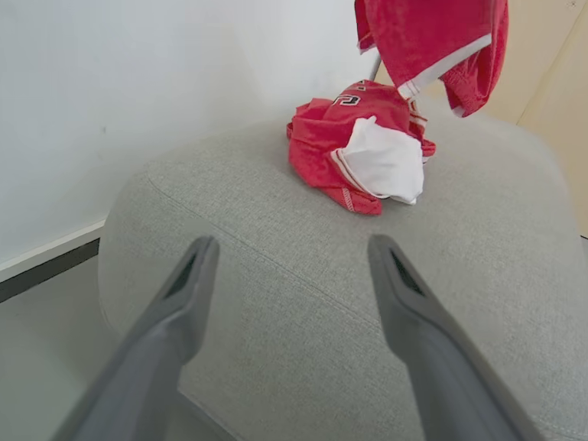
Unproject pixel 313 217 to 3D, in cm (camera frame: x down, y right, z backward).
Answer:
(-0.3, 2.0, -37.6)

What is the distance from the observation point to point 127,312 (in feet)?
1.41

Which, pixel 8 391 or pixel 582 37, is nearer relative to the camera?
pixel 8 391

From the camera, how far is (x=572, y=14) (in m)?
1.21

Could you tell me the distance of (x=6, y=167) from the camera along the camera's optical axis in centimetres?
48.8

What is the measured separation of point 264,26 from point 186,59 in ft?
0.77

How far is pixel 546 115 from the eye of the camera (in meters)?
1.37

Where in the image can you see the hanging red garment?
(431, 8)

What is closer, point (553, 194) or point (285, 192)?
point (285, 192)

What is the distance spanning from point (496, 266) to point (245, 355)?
0.27 m

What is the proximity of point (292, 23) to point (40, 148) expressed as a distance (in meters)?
0.65

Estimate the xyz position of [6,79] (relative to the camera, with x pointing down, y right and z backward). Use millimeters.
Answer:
(-174, -353, -435)

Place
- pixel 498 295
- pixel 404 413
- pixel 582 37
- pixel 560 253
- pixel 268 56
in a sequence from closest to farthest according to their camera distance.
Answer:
pixel 404 413, pixel 498 295, pixel 560 253, pixel 268 56, pixel 582 37

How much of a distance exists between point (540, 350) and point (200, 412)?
0.36m

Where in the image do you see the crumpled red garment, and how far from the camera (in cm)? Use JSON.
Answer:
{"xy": [355, 147], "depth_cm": 37.8}

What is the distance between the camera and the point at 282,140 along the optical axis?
490 millimetres

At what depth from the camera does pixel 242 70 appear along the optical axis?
82.9 cm

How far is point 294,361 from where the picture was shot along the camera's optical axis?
328mm

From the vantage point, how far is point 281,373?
338 millimetres
